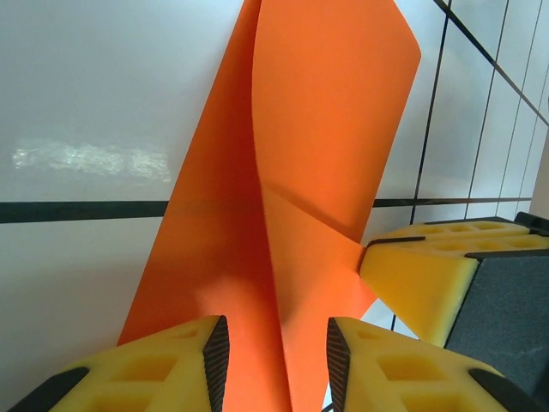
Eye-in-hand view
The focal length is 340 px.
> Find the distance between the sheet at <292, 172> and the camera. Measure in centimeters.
Roughly 11.4 cm.
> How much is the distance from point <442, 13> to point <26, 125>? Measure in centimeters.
Roughly 18.9 cm.
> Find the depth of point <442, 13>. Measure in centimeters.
Roughly 17.0 cm.
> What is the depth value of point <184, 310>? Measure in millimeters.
Roughly 93 mm.
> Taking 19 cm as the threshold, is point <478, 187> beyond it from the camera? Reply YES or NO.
YES.
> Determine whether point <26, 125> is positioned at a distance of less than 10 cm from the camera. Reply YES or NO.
YES.
